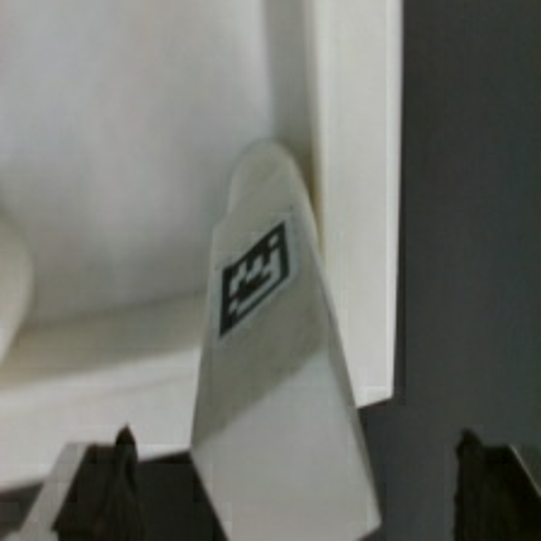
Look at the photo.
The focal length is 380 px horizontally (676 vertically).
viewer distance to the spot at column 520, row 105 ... 161 millimeters.
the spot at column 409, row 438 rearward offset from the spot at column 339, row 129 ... 77 millimeters.
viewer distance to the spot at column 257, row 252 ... 109 millimeters.
